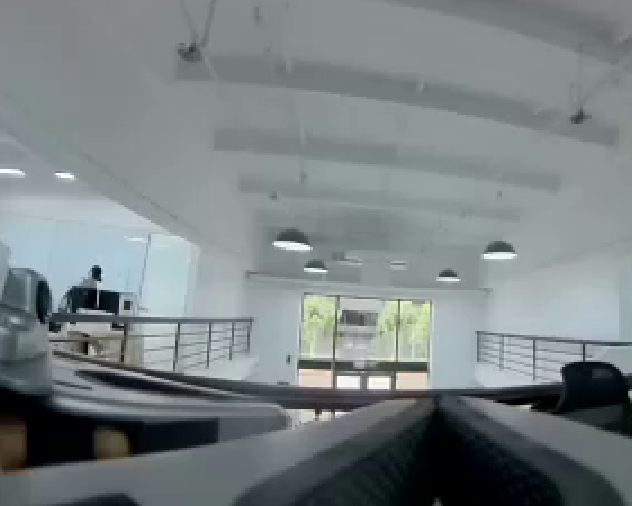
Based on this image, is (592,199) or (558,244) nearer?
(592,199)

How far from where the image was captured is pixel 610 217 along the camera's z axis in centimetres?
325.5

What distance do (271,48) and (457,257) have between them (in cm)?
518.8

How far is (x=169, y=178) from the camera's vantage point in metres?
4.80

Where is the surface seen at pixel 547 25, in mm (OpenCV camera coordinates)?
(1689, -1835, 1882)

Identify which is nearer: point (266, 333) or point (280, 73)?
point (280, 73)

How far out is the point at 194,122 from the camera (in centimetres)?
469.6

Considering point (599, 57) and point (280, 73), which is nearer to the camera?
point (599, 57)

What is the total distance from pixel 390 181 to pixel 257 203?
8.456 feet

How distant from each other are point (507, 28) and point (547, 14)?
39.4cm

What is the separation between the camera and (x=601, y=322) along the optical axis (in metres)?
3.46

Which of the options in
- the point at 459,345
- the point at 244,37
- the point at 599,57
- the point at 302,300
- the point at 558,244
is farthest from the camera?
the point at 302,300

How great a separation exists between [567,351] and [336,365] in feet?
13.69

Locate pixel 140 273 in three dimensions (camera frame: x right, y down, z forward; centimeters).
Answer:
(-294.0, 35.2, 582.3)

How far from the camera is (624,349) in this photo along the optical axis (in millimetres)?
2338

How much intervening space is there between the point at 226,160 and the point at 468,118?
381.5cm

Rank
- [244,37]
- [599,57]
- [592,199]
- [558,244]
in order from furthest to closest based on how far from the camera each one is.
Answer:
[558,244]
[592,199]
[244,37]
[599,57]

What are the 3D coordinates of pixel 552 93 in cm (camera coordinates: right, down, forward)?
(237.4, -171.8, 271.0)

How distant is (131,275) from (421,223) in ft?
17.14

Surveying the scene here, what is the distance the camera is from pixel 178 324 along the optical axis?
16.935 ft

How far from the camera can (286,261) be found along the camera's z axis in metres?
7.07

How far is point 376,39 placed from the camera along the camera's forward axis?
2.73 metres

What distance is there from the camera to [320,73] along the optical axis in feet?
11.27
